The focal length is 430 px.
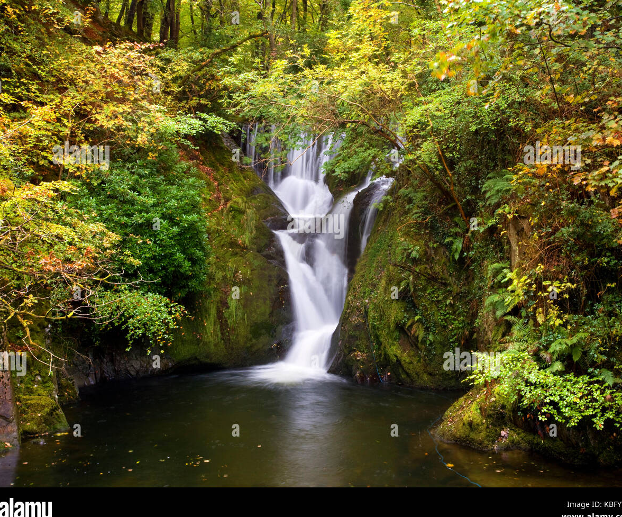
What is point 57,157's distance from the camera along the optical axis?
9.99 meters

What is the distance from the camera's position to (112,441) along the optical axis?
24.9ft

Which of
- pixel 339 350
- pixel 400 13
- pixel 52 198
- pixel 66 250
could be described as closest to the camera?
pixel 66 250

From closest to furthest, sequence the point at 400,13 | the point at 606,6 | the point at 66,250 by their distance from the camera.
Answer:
the point at 606,6
the point at 66,250
the point at 400,13

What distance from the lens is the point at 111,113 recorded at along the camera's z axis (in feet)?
35.0

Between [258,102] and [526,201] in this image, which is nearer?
[526,201]

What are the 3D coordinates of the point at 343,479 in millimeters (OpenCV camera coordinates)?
(471, 3182, 6297)

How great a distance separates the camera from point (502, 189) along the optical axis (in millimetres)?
8608

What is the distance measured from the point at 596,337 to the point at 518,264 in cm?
204

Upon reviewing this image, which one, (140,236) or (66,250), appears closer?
(66,250)

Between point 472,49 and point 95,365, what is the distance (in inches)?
431

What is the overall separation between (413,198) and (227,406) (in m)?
7.01

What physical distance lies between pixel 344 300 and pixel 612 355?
8.27m

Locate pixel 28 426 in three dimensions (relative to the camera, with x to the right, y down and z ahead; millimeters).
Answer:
(-4807, 2862, 7470)

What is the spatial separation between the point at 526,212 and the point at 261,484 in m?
6.54

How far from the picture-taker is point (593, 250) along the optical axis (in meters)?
6.81

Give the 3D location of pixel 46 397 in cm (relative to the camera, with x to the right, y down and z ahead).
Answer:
(-477, 249, 789)

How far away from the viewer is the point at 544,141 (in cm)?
671

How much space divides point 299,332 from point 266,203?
504cm

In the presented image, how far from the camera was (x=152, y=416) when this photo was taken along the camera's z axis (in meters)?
8.87

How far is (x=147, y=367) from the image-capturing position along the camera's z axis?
11782 mm

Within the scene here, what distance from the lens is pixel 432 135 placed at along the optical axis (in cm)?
985

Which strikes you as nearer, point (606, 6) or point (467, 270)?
point (606, 6)
